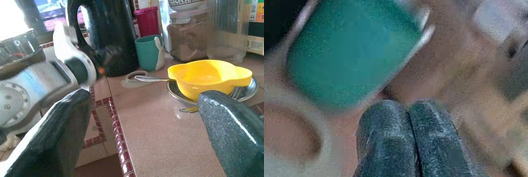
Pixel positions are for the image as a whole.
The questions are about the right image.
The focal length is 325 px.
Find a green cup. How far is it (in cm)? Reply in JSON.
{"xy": [347, 40], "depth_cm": 21.7}
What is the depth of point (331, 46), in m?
0.22
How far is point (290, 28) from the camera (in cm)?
24.2
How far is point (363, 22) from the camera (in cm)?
20.9
